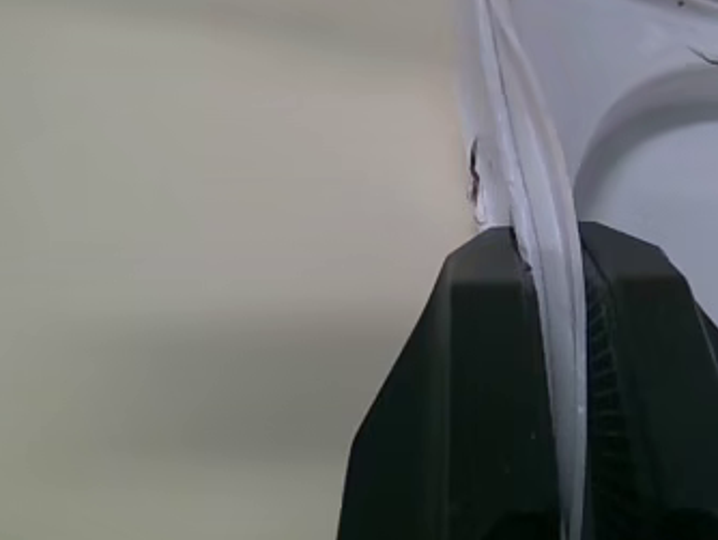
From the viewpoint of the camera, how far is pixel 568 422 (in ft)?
0.227

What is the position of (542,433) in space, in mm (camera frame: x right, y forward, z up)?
(14, 63, -12)

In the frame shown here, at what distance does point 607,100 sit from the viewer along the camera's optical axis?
0.367 feet

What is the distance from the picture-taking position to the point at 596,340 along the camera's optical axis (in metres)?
0.070

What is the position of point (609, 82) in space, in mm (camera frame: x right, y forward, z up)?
(35, 113, 26)

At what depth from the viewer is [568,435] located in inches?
2.71

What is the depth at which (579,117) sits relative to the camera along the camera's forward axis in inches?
4.34

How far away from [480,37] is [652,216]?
0.117ft

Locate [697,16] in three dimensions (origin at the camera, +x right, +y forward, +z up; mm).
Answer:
(50, 119, 38)

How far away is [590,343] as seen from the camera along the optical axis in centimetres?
7.1

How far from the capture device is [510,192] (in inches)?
3.31

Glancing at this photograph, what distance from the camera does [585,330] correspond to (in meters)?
0.073

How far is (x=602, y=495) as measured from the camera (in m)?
0.065
